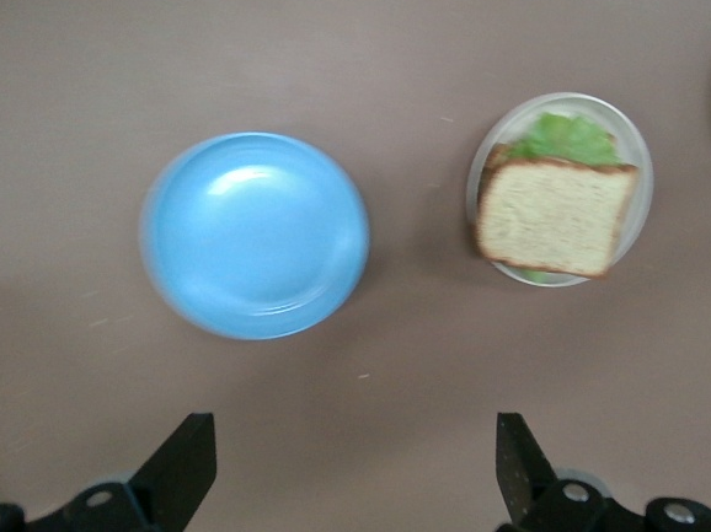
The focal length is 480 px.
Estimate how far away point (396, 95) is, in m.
0.465
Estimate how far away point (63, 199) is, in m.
0.435
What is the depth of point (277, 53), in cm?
43.9
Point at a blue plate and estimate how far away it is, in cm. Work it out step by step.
Pixel: (254, 221)
Endpoints: (255, 133), (255, 338)
Apparent span = 338 - 133 = 205 px
Real span ~ 20.0 cm
Distance from the camera = focal length * real span / apparent span = 480 * 20.0 / 205 = 46.8 cm
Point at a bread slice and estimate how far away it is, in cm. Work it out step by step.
Pixel: (551, 213)
Endpoints: (480, 203), (620, 222)
Apparent span = sqrt((620 - 480)**2 + (222 - 203)**2) = 141 px
Real span ~ 13.8 cm
Distance from the camera = focal length * real span / apparent span = 480 * 13.8 / 141 = 47.0 cm
